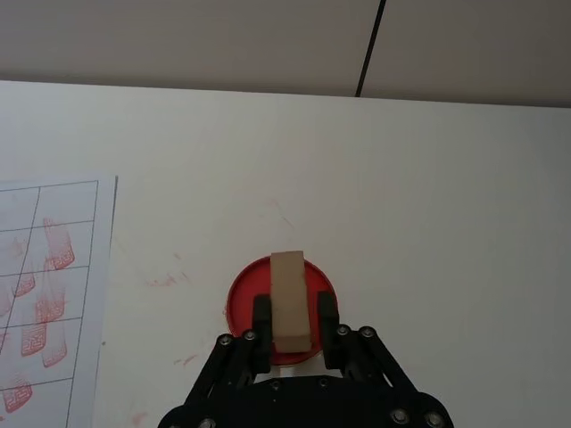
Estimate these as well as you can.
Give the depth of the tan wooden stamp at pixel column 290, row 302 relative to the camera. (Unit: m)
Roughly 0.17 m
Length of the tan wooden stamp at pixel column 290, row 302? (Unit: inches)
Roughly 2 in
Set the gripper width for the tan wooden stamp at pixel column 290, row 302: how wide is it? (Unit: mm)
Roughly 18 mm
